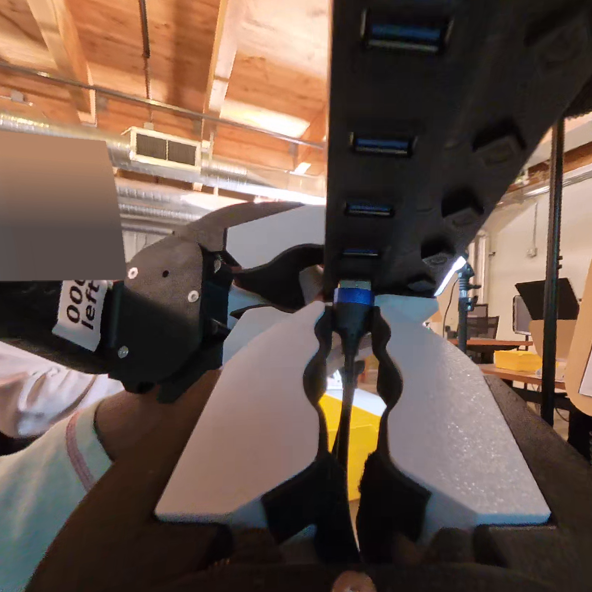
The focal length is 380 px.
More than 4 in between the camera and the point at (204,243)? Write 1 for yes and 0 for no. 1
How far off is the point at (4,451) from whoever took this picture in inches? 30.5
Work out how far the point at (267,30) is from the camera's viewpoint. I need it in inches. 142.3
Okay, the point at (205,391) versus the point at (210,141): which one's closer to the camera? point at (205,391)
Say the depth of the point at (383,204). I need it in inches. 4.0
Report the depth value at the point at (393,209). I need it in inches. 4.1
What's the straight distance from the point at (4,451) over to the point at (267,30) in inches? 150.6
